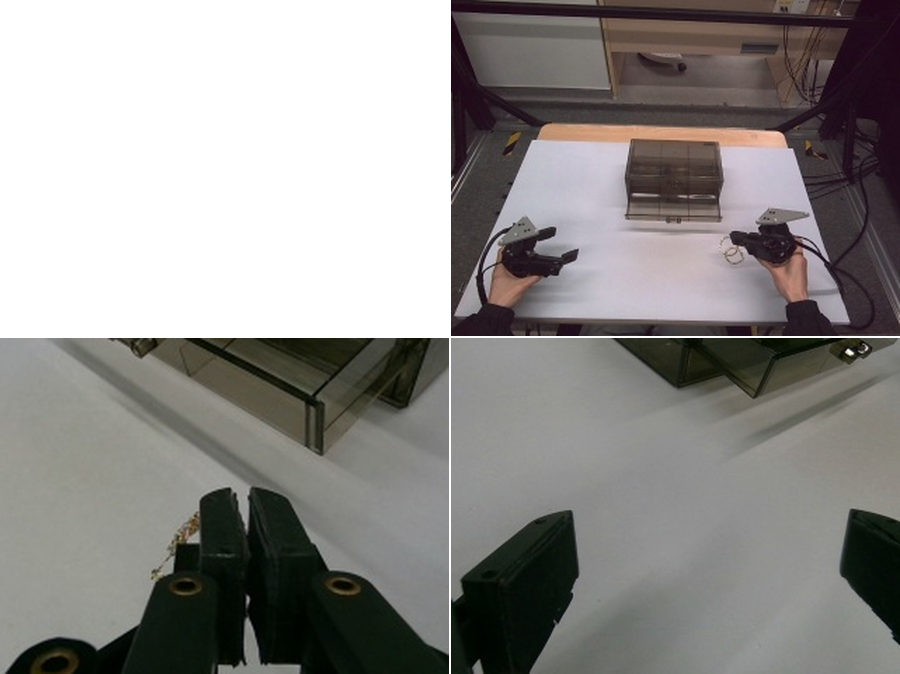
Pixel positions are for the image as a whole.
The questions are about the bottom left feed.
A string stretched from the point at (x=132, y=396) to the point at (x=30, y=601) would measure 13.2 centimeters.
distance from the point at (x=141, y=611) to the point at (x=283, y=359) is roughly 16.8 centimeters
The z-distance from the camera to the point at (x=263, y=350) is 24.9 centimeters.
